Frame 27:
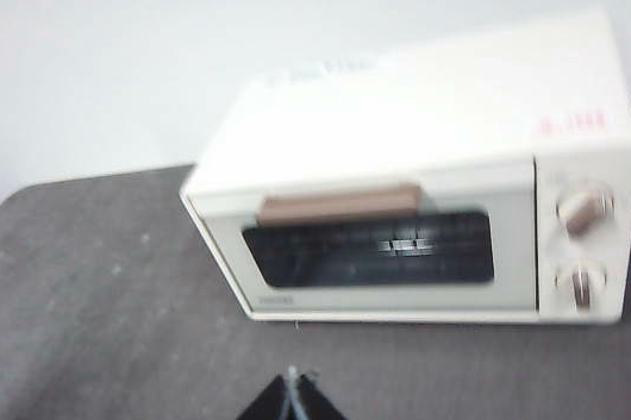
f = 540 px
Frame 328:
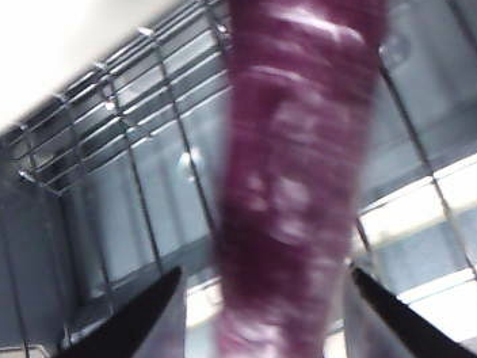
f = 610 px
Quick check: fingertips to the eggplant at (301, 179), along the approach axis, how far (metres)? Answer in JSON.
{"value_m": 0.009}
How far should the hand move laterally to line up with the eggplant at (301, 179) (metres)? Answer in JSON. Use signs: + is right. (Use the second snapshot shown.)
{"right_m": 0.007}
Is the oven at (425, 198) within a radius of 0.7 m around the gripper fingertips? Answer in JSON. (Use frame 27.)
{"value": true}
